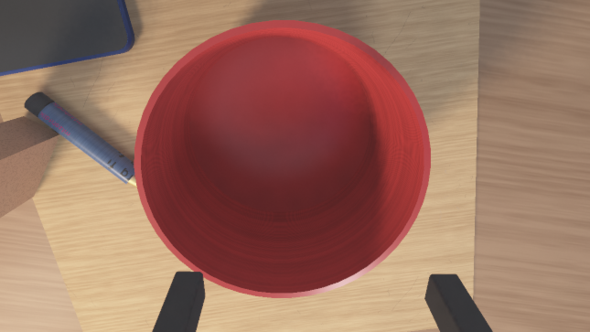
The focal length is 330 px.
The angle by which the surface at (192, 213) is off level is 89°.
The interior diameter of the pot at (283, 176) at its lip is 13 cm.
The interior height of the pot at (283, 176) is 8 cm.
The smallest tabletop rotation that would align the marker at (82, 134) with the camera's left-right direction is 43°.
